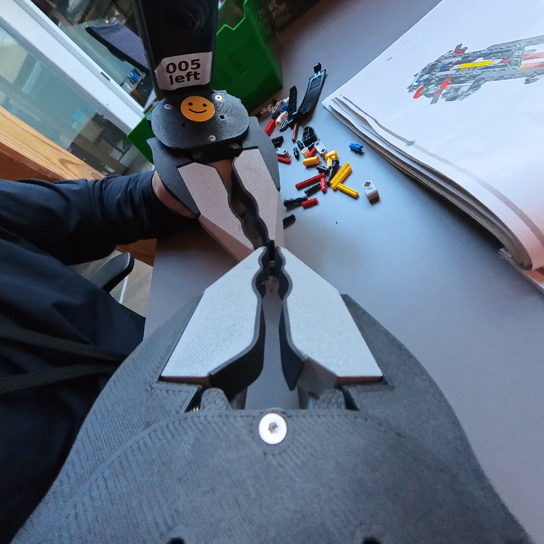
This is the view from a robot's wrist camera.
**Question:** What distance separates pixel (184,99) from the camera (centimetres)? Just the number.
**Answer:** 17.7

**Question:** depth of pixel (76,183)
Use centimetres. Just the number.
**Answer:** 34.1

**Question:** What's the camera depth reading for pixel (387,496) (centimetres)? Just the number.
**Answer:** 4.1

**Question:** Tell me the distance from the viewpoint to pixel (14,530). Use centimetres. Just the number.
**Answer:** 18.5

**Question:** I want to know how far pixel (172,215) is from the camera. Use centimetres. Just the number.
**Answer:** 31.8

